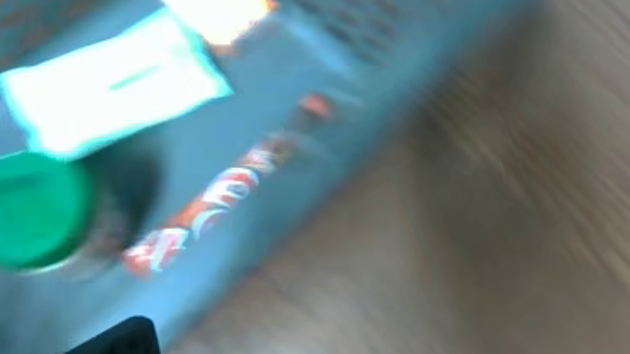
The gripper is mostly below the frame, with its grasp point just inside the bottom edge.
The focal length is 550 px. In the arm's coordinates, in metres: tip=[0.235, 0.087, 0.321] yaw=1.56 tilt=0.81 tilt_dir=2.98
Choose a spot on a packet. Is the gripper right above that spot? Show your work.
Packet: pixel (114, 85)
Spot straight below the gripper: (323, 350)
Gap right in the image: about -0.163 m
Gap up in the image: about 0.180 m
Image right, in the arm's axes = (cos(yaw), sin(yaw)) = (cos(1.56), sin(1.56)) = (0.011, 1.000)
Image up, in the arm's axes = (-sin(yaw), cos(yaw)) = (-1.000, 0.011)
Move = gap right * image right + gap up * image up = -0.163 * (0.011, 1.000) + 0.180 * (-1.000, 0.011) = (-0.182, -0.161) m
Goal = tip + move = (0.235, 0.087) + (-0.182, -0.161) = (0.053, -0.074) m
Distance to move = sqrt((-0.182)^2 + (-0.161)^2) = 0.243 m
Lined up (within 0.02 m)? 0.243 >= 0.02, so no
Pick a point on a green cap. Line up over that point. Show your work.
Green cap: pixel (21, 209)
Spot straight below the gripper: (323, 350)
Gap right in the image: about -0.173 m
Gap up in the image: about 0.071 m
Image right, in the arm's axes = (cos(yaw), sin(yaw)) = (cos(1.56), sin(1.56)) = (0.011, 1.000)
Image up, in the arm's axes = (-sin(yaw), cos(yaw)) = (-1.000, 0.011)
Move = gap right * image right + gap up * image up = -0.173 * (0.011, 1.000) + 0.071 * (-1.000, 0.011) = (-0.073, -0.172) m
Goal = tip + move = (0.235, 0.087) + (-0.073, -0.172) = (0.162, -0.085) m
Distance to move = sqrt((-0.073)^2 + (-0.172)^2) = 0.187 m
Lined up already (within 0.02 m)? 0.187 >= 0.02, so no
